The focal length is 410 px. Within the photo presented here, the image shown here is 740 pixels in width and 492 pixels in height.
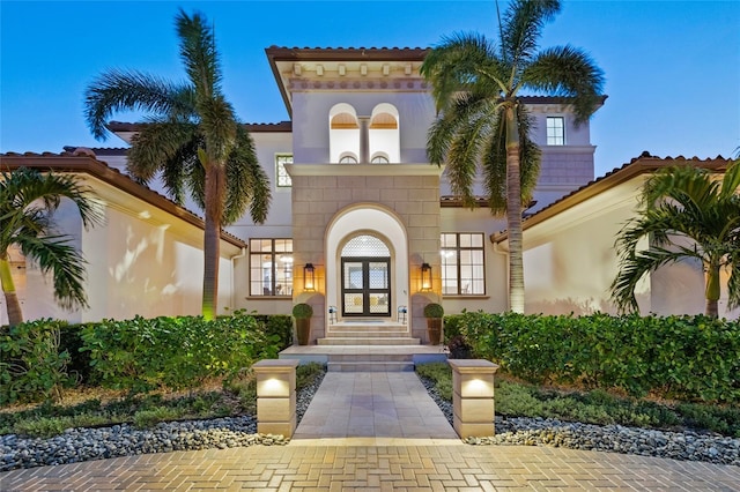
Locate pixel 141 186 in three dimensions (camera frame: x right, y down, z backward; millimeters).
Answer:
(-4974, -1297, -8828)

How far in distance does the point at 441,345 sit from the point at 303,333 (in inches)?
153

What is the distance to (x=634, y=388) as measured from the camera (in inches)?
230

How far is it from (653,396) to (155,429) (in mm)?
7257

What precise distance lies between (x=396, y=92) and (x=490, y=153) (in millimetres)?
3767

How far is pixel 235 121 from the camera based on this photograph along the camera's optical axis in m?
9.59

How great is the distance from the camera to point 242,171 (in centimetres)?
1015

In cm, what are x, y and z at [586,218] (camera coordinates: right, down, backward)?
(548, -69, -1025)

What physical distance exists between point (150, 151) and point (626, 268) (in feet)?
32.5

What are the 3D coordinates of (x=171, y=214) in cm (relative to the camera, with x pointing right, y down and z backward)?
(-516, -83, -1055)

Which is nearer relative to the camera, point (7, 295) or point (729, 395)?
point (729, 395)

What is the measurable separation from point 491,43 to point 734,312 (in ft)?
25.2

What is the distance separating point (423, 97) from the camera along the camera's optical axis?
12.6 m

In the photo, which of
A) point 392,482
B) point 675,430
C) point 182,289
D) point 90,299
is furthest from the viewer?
point 182,289

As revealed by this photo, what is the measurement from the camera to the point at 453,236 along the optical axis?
15.5m

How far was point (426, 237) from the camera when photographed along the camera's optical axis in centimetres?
1215

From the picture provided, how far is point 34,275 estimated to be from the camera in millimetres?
7855

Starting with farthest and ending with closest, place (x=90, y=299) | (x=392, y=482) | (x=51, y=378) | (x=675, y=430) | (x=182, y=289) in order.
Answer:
(x=182, y=289), (x=90, y=299), (x=51, y=378), (x=675, y=430), (x=392, y=482)

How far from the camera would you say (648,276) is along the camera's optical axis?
798 cm

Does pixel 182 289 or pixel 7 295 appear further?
pixel 182 289

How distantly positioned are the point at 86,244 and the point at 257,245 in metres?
8.90

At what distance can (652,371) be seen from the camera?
5.76 metres
